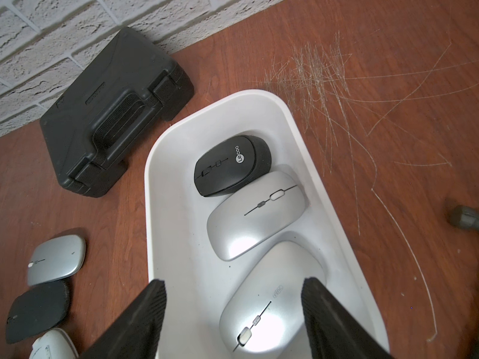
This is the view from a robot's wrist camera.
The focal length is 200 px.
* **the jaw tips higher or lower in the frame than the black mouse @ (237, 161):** lower
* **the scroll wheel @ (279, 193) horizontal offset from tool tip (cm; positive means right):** +4.4
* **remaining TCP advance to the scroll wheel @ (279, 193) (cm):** 11.5
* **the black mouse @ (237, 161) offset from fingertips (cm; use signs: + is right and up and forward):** +0.1, +0.0, +14.8
